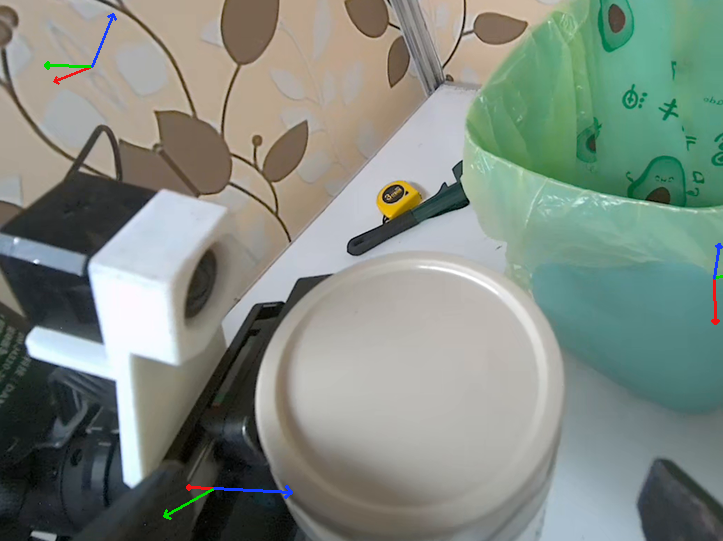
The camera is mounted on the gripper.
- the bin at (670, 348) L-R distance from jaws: 179 millimetres right
